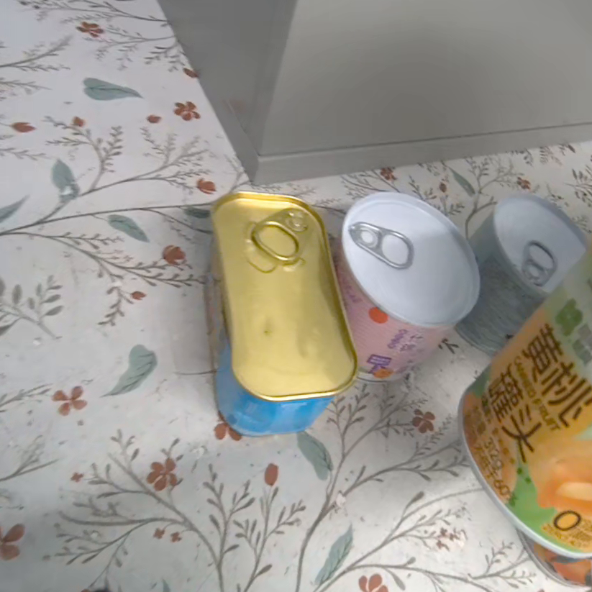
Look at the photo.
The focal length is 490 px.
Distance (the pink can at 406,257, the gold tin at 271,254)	0.065 metres
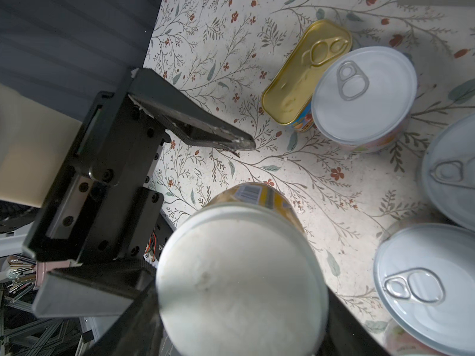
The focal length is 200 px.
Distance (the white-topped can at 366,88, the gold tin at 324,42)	0.069 metres
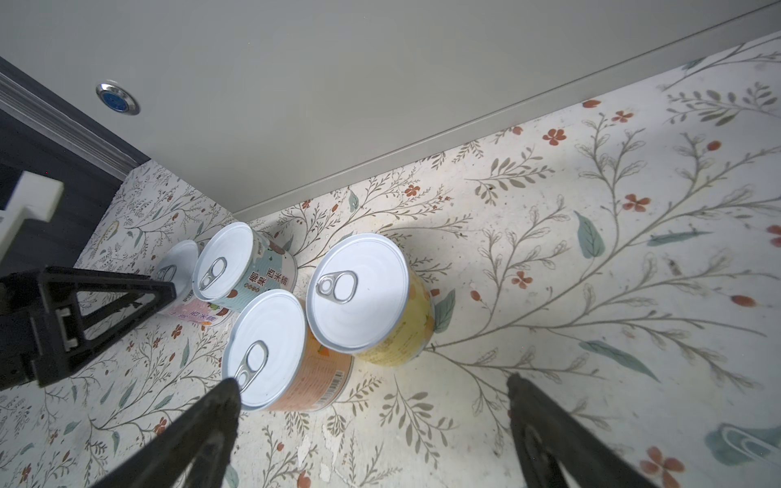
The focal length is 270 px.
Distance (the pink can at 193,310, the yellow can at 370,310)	0.227 metres
